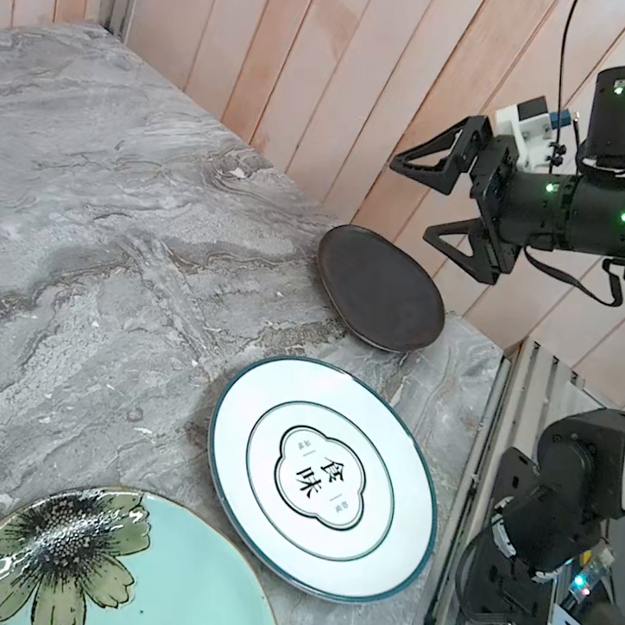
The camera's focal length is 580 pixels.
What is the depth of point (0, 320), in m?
0.435
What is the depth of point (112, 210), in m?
0.568
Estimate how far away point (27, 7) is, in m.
0.725
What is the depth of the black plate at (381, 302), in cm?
64.8
